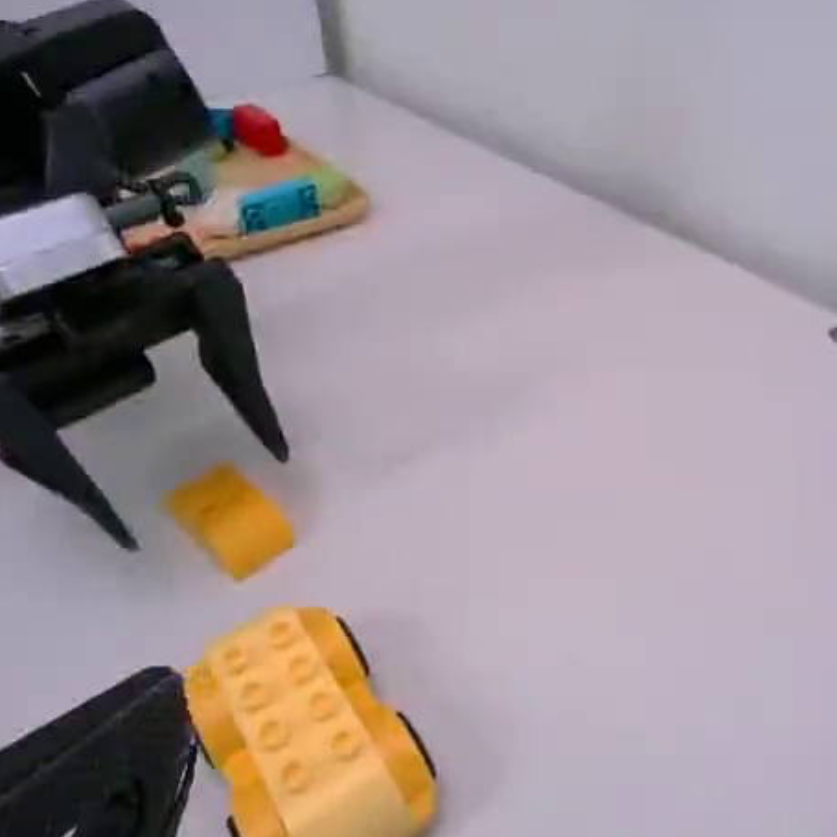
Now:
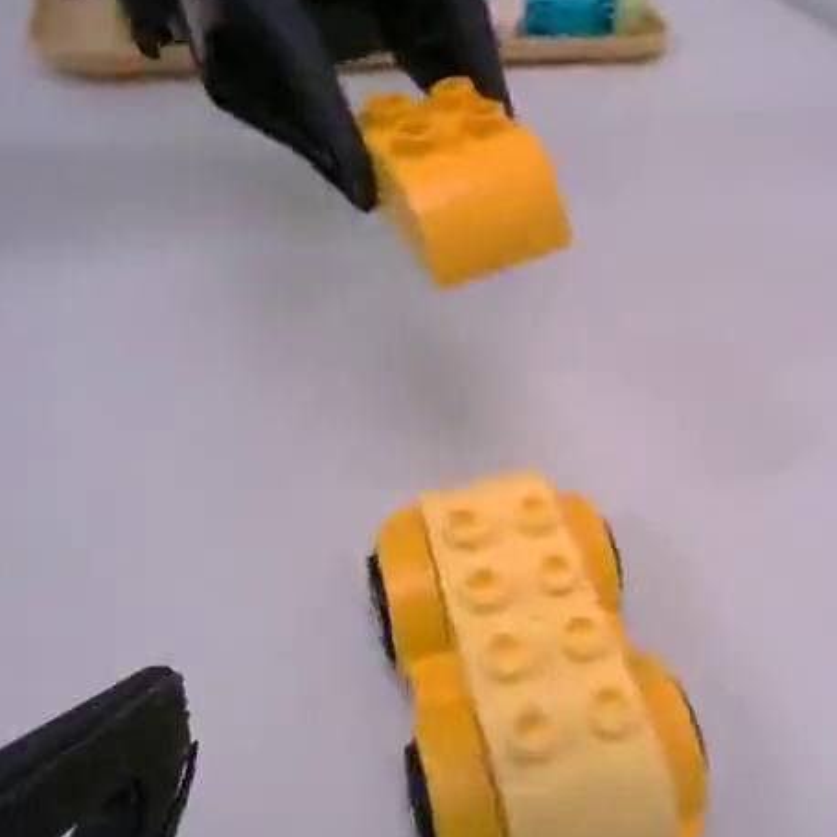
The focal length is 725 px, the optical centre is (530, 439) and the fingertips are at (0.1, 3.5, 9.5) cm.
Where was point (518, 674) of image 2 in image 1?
[280, 742]
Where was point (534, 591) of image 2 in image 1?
[286, 685]
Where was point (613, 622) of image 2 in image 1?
[347, 688]
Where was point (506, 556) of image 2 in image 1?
[265, 669]
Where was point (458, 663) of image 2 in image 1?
[248, 750]
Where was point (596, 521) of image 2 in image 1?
[332, 621]
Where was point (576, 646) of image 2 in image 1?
[318, 712]
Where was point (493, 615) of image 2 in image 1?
[261, 710]
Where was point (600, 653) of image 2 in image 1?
[336, 711]
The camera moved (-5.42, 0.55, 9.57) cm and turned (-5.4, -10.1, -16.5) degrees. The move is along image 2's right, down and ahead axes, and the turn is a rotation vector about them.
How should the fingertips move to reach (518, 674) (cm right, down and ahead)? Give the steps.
Match in image 1: (280, 742)
Lens distortion: small
With the camera's turn undone = (280, 742) rotated by (5.4, 10.1, 16.5) degrees = (360, 594)
Shift in x = 360 − 518 = -158 px
Pixels from centre = 360 − 530 = -170 px
Depth = (focal length × move right − pixels from centre × move ahead) / shift = (725 × (-5.42) − (-170) × 9.57) / (-158) = (-3929.5 − (-1626.9)) / (-158) = -2302.6 / (-158) = 14.6 cm
Right of the camera = (x − centre x) × depth / focal length = (518 − 530) × 14.6 / 725 = -0.2 cm
Down from the camera = (y − centre y) × depth / focal length = (674 − 439) × 14.6 / 725 = 4.7 cm
From the fingertips = (right, down, depth) − fingertips = (-0.2, 4.7, 14.6) − (0.1, 3.5, 9.5) = (-0.3, 1.2, 5.1) cm
Between the fingers? no
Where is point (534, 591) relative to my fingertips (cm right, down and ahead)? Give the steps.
Match in image 1: (286, 685)
Lens distortion: small
With the camera's turn undone = (286, 685) rotated by (5.4, 10.1, 16.5) degrees = (378, 546)
Shift in x = 378 − 534 = -156 px
Pixels from centre = 378 − 530 = -152 px
Depth = (focal length × move right − pixels from centre × move ahead) / shift = (725 × (-5.42) − (-152) × 9.57) / (-156) = (-3929.5 − (-1454.64)) / (-156) = -2474.86 / (-156) = 15.9 cm
Right of the camera = (x − centre x) × depth / focal length = (534 − 530) × 15.9 / 725 = 0.1 cm
Down from the camera = (y − centre y) × depth / focal length = (591 − 439) × 15.9 / 725 = 3.3 cm
From the fingertips = (right, down, depth) − fingertips = (0.1, 3.3, 15.9) − (0.1, 3.5, 9.5) = (0.0, -0.2, 6.4) cm
Between the fingers? no
